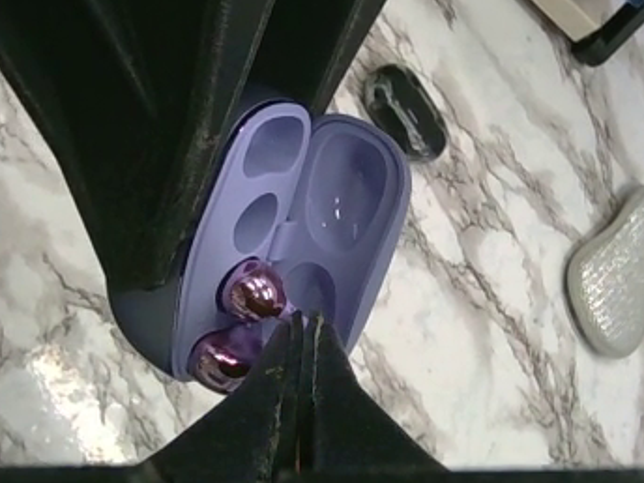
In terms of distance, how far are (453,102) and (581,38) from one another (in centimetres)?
13.4

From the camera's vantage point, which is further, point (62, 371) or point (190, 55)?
point (62, 371)

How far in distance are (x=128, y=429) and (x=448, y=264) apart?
0.230 metres

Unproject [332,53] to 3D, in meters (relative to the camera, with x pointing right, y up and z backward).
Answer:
(0.002, 0.038, -0.148)

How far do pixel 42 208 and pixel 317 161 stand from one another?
0.229 m

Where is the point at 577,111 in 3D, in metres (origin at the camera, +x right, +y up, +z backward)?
(0.202, 0.103, -0.577)

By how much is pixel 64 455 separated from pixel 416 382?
0.213m

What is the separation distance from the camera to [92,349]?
348mm

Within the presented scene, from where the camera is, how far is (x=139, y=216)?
13.3 cm

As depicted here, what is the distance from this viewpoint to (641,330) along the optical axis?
22.23 inches

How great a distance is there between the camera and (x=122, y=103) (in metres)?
0.128

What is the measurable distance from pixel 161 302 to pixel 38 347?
0.713 feet

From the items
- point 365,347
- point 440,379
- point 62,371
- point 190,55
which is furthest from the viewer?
point 440,379

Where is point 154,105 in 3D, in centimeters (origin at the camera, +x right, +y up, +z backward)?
(-2.8, 2.3, -12.5)

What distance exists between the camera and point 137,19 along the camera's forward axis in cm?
12.1

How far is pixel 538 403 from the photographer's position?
1.687 ft

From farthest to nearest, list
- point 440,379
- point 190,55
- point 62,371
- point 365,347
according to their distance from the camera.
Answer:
1. point 440,379
2. point 365,347
3. point 62,371
4. point 190,55

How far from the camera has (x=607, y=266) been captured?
54.9cm

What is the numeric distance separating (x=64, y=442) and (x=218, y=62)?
0.887 feet

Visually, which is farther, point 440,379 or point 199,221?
point 440,379

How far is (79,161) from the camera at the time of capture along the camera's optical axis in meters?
0.135

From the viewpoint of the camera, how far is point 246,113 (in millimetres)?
132

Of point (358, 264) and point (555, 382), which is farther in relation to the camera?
point (555, 382)
